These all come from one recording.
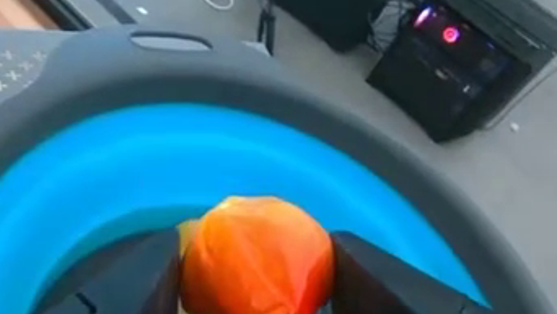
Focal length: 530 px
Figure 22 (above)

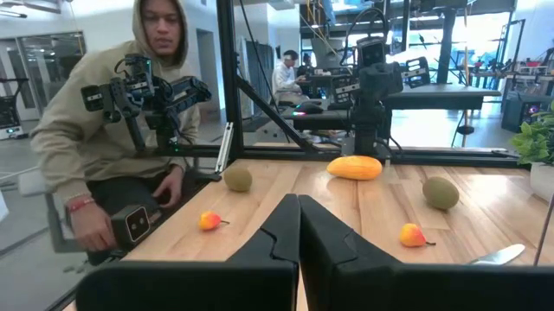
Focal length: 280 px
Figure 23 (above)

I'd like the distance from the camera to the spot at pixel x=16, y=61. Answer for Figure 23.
4.25m.
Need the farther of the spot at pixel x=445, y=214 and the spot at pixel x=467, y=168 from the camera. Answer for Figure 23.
The spot at pixel x=467, y=168.
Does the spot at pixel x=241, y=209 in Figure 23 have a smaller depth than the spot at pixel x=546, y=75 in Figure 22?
Yep.
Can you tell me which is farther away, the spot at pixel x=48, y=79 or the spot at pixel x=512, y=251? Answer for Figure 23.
The spot at pixel x=48, y=79.
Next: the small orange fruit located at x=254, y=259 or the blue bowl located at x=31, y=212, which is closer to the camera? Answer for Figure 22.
The small orange fruit.
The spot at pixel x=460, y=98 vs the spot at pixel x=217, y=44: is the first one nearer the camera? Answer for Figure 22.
Nope.
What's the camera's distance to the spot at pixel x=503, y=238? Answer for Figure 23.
0.40m.
